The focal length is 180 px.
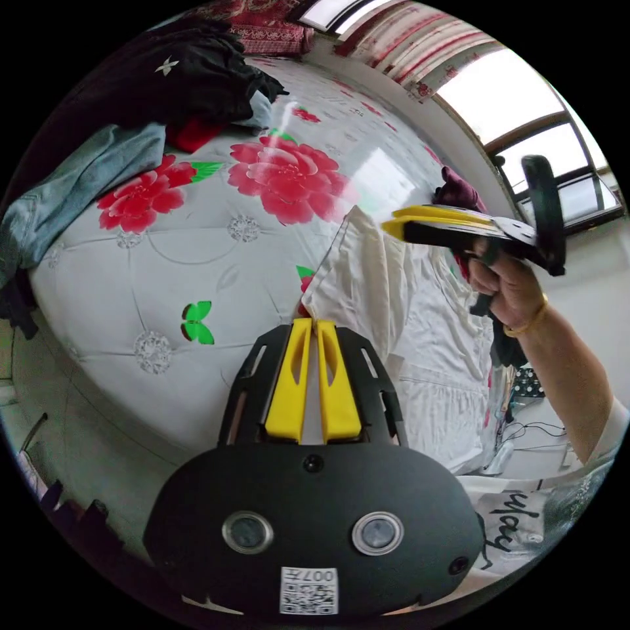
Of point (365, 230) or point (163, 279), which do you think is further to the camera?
point (365, 230)

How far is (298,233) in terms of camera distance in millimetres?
230

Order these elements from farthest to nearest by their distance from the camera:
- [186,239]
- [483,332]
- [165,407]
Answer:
1. [483,332]
2. [186,239]
3. [165,407]

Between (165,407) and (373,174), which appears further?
(373,174)

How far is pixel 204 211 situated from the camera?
178 millimetres

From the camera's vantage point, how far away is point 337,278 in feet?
0.793

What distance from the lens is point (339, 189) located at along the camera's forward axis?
0.287 meters

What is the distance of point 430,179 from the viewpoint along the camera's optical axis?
62.2 centimetres

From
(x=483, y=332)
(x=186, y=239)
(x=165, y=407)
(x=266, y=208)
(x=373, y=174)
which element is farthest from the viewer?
(x=483, y=332)

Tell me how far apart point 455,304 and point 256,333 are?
51.9 cm

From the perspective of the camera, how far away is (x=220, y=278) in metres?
0.177

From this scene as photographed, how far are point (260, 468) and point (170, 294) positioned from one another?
184 mm

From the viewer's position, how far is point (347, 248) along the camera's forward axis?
25.5 cm

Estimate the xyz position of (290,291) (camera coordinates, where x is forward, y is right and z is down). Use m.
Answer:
(0.210, -0.033, -0.034)

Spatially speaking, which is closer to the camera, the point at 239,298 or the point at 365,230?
the point at 239,298

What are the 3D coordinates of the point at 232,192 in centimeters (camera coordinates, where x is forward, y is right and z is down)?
(19.7, -11.5, -17.1)

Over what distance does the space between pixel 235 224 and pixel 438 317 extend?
0.420 metres

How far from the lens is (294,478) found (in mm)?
41

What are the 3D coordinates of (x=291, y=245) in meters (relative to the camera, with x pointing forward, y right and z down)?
(0.222, -0.034, -0.095)

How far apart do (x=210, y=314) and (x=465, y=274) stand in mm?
770

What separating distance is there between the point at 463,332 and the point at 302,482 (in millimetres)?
585

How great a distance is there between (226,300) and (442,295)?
462 millimetres

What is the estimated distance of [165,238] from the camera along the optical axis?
15.3cm
